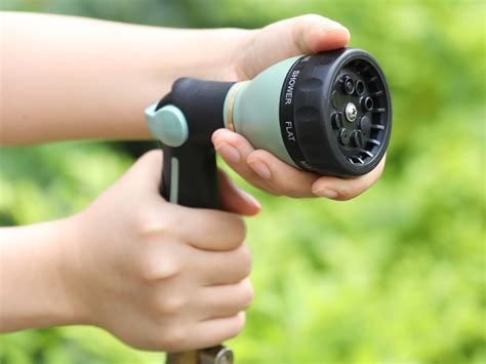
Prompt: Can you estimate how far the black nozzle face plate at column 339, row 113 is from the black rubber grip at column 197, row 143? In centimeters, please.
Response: 10.3 cm

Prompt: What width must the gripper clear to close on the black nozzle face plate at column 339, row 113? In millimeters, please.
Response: 61 mm

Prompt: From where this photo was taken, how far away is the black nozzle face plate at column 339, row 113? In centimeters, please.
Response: 56.5 cm

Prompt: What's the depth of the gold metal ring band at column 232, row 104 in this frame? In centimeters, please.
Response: 61.1 cm

